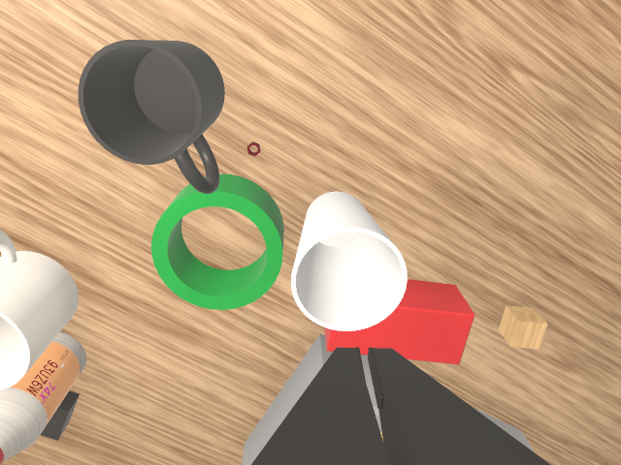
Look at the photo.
### Give me the range from the camera to the cube at x=522, y=326. Tell me briefly.
Roughly 16.6 inches from the viewpoint.

### Is it the case that the mug at x=154, y=104 lies farther from the camera than the spot at x=496, y=287? (Y/N)
N

### i need the depth for the nut at x=253, y=153
Tell me briefly.
Roughly 15.0 inches from the viewpoint.

### How far into the scene is the block at x=416, y=325, counting from the camera? Tell me briefly.
15.2 inches, roughly.

### How far into the scene is the bottle at x=39, y=394, counting from the camera? Answer in a sentence.
That's 14.9 inches.

### Which is the far one, the spot at x=510, y=333 or the spot at x=215, y=48? Answer in a sentence.
The spot at x=510, y=333 is more distant.

### dist the bottle at x=39, y=394 to the block at x=416, y=325? Tell me briefly.
12.1 inches or so.

